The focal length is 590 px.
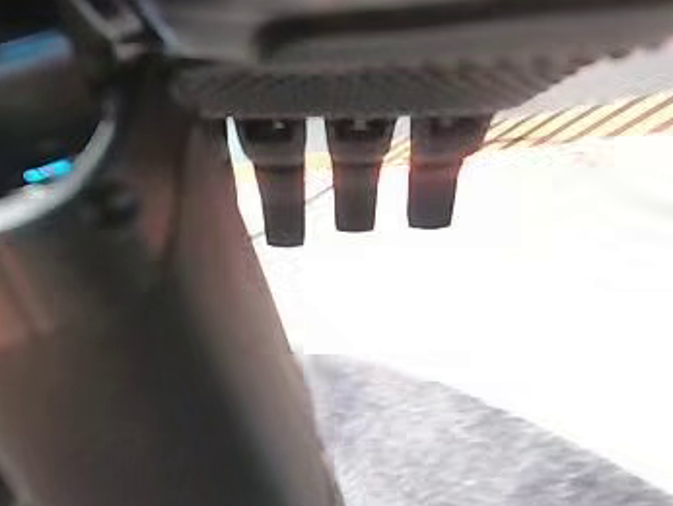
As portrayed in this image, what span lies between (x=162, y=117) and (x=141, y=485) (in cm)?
3.6

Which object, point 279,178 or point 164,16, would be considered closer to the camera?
point 164,16

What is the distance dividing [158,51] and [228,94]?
0.039 ft

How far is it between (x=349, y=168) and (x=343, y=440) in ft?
1.625

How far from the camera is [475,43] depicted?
0.210 feet

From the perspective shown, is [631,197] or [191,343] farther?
[631,197]

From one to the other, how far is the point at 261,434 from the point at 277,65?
39 millimetres

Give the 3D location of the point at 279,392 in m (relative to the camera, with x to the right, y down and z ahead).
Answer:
(-0.006, 0.016, 0.065)

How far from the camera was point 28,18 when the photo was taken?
0.167ft

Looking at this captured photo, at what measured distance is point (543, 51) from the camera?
67 mm

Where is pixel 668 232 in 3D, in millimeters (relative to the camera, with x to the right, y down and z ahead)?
(272, -16, 502)

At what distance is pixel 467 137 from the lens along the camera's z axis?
12.6cm

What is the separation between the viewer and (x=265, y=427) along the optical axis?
6.2cm

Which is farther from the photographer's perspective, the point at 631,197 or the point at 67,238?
the point at 631,197

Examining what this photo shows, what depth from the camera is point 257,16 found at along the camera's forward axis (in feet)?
0.185

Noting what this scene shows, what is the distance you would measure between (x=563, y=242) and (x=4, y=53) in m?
0.585

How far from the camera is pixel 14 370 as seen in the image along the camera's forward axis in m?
0.048

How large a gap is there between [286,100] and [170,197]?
0.030 meters

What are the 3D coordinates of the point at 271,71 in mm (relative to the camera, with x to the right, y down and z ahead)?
(-7, -20, 65)

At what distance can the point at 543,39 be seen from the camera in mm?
65

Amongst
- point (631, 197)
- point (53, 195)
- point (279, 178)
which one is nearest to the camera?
point (53, 195)

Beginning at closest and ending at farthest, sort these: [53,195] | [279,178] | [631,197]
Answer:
[53,195], [279,178], [631,197]

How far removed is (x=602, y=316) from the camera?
485mm
